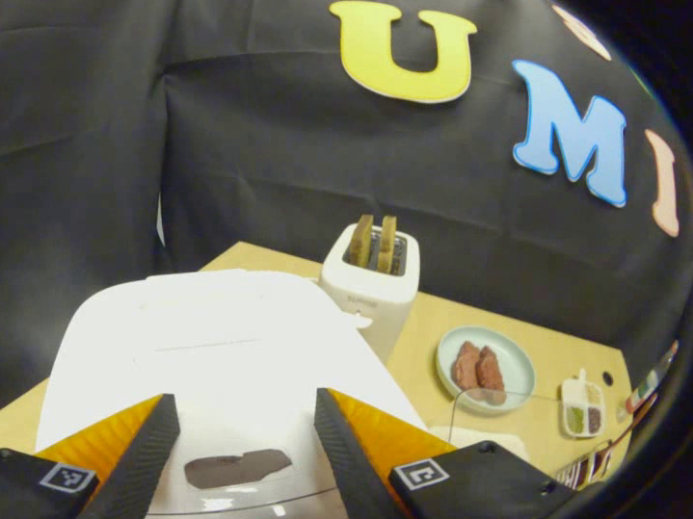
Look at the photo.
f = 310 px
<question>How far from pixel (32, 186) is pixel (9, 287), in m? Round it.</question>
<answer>~0.30 meters</answer>
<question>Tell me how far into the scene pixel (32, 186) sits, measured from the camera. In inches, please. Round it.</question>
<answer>~16 inches</answer>
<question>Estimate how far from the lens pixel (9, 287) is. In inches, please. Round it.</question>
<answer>~16 inches</answer>
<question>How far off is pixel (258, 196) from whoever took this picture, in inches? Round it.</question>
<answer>~31 inches</answer>
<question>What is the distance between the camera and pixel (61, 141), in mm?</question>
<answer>~445 millimeters</answer>
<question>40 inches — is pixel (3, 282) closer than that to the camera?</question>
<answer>Yep</answer>
